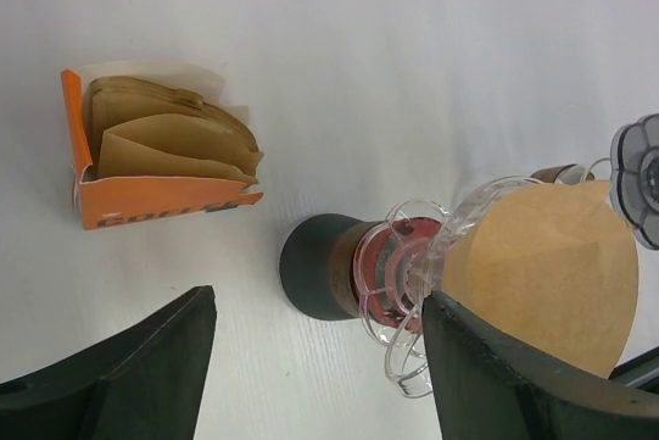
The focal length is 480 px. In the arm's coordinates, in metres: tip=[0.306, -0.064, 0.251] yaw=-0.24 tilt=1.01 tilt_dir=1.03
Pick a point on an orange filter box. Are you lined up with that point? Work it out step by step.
Orange filter box: at (118, 199)
Where the gripper would land if lowered straight down: (190, 286)
Gap right in the image ≈ -0.055 m
Gap up in the image ≈ 0.050 m
Image right, in the arm's axes = (cos(yaw), sin(yaw)) = (cos(-0.24), sin(-0.24)) = (0.971, -0.238)
Image up, in the arm's axes = (-sin(yaw), cos(yaw)) = (0.238, 0.971)
Move = gap right × image right + gap up × image up = -0.055 × (0.971, -0.238) + 0.050 × (0.238, 0.971) = (-0.042, 0.062) m
Target = tip + move = (0.306, -0.064) + (-0.042, 0.062) = (0.264, -0.002) m
Length of the move = √((-0.042)² + 0.062²) = 0.075 m
Lined up (within 0.02 m)? 0.075 ≥ 0.02, so no
